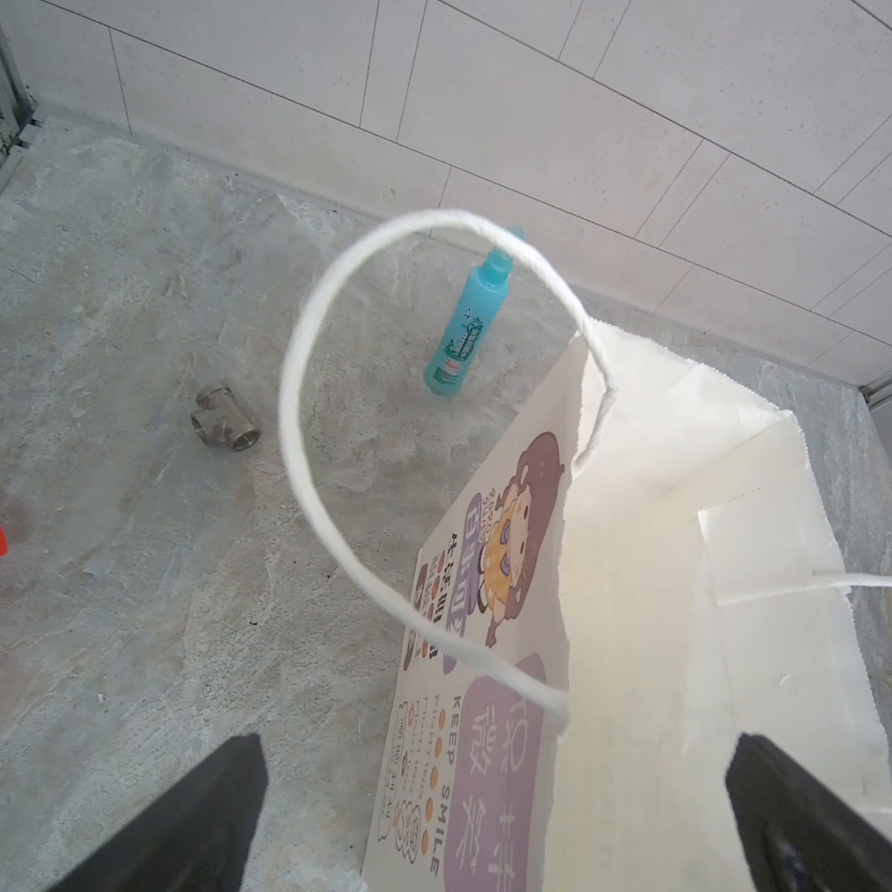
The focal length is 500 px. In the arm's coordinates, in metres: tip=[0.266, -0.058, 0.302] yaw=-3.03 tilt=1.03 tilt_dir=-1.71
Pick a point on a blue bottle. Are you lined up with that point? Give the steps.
Blue bottle: at (489, 286)
Where the gripper would land, going straight down: (320, 771)
Offset right in the picture: about 0.060 m
Offset up in the picture: about 0.307 m
Picture right, in the arm's axes = (cos(yaw), sin(yaw)) = (cos(-3.03), sin(-3.03)) = (-0.994, -0.111)
Picture up, in the arm's axes = (-sin(yaw), cos(yaw)) = (0.111, -0.994)
Move = offset right * picture right + offset up * picture up = 0.060 * (-0.994, -0.111) + 0.307 * (0.111, -0.994) = (-0.026, -0.312) m
Goal = tip + move = (0.266, -0.058) + (-0.026, -0.312) = (0.240, -0.370) m
Distance to move = sqrt((-0.026)^2 + (-0.312)^2) = 0.313 m
Lined up (within 0.02 m)? 0.313 >= 0.02, so no
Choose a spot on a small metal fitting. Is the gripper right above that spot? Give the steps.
Small metal fitting: at (221, 422)
Where the gripper would land, going straight down: (320, 771)
Offset right in the picture: about -0.110 m
Offset up in the picture: about 0.214 m
Picture right, in the arm's axes = (cos(yaw), sin(yaw)) = (cos(-3.03), sin(-3.03)) = (-0.994, -0.111)
Picture up, in the arm's axes = (-sin(yaw), cos(yaw)) = (0.111, -0.994)
Move = offset right * picture right + offset up * picture up = -0.110 * (-0.994, -0.111) + 0.214 * (0.111, -0.994) = (0.133, -0.201) m
Goal = tip + move = (0.266, -0.058) + (0.133, -0.201) = (0.399, -0.259) m
Distance to move = sqrt(0.133^2 + (-0.201)^2) = 0.241 m
Lined up (within 0.02 m)? 0.241 >= 0.02, so no
